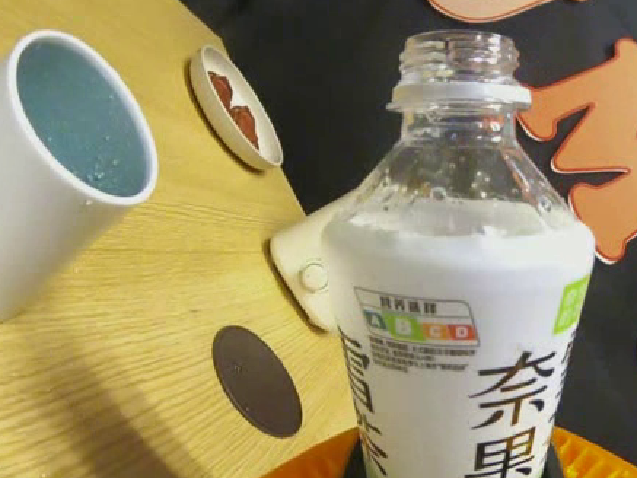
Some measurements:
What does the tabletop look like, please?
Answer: Light wood grain
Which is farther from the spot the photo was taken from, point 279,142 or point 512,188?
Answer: point 279,142
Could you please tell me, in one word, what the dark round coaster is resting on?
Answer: Table
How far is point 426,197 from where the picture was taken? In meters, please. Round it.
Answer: approximately 0.08 metres
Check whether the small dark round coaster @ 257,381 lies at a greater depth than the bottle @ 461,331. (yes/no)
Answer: yes
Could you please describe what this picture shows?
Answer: An uncapped clear bottle with a white label printed with Chinese characters is in the foreground, with a white cup, a small dish holding reddish-brown items, a dark round coaster and a white object on a light wooden table behind it.
